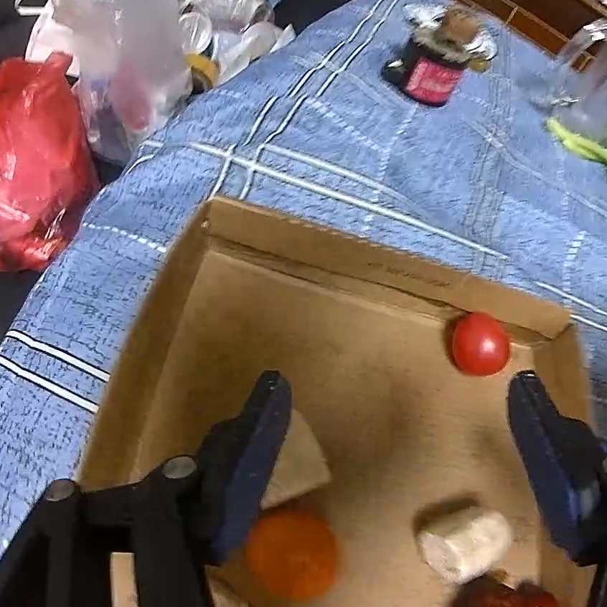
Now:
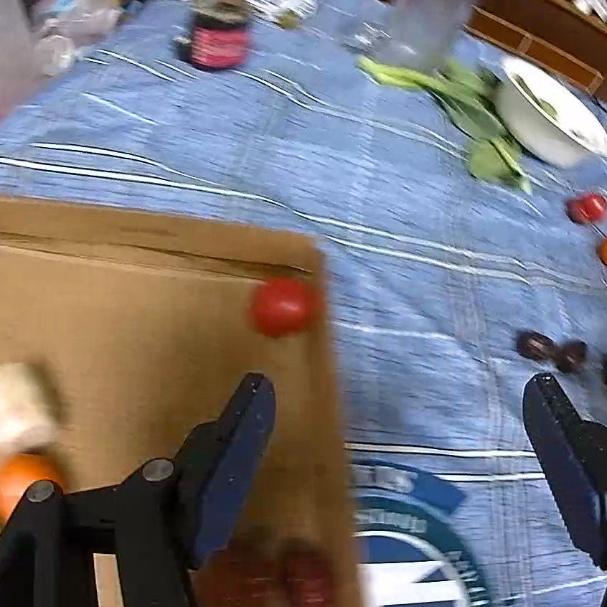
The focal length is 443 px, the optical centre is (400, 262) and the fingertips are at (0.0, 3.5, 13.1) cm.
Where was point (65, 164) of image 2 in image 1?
[302, 177]
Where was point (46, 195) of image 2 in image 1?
[284, 208]
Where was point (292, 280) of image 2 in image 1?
[537, 345]
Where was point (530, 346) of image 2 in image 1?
out of view
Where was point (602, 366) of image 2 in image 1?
out of view
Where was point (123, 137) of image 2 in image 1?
[357, 159]
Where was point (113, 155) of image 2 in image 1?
[353, 178]
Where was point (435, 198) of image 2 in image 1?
out of view
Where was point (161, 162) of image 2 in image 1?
[403, 197]
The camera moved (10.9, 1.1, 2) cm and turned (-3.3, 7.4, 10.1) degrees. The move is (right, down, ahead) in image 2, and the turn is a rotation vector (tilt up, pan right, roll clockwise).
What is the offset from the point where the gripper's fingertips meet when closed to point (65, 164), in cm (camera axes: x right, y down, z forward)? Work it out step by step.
Same point in image 1: (302, 177)
Lens distortion: too large to triangulate
Estimated depth ≈ 21.1 cm
Right of the camera ≈ -20.7 cm
Down from the camera ≈ -6.1 cm
Offset = (right, down, depth) - fingertips = (-20.7, -6.1, 21.1) - (0.0, 3.5, 13.1) = (-20.7, -9.6, 8.0) cm
Between the fingers? no
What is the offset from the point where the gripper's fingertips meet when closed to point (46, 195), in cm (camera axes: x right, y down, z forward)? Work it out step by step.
Same point in image 1: (284, 208)
Lens distortion: too large to triangulate
Estimated depth ≈ 19.6 cm
Right of the camera ≈ -20.8 cm
Down from the camera ≈ -4.0 cm
Offset = (right, down, depth) - fingertips = (-20.8, -4.0, 19.6) - (0.0, 3.5, 13.1) = (-20.8, -7.5, 6.5) cm
Between the fingers? no
